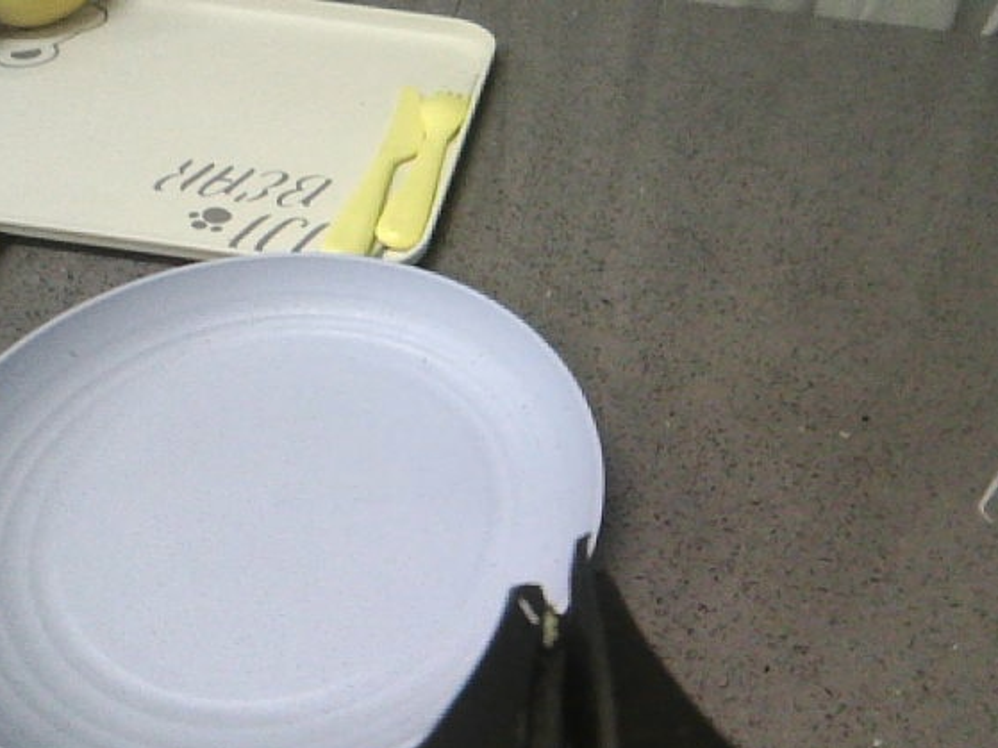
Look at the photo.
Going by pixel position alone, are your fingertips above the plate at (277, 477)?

no

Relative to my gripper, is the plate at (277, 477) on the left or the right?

left

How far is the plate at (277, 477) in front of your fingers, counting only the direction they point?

20.1 centimeters

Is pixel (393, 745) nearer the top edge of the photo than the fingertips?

no

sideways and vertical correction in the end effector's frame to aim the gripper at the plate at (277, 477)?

10.6 centimeters to the left, 6.9 centimeters down

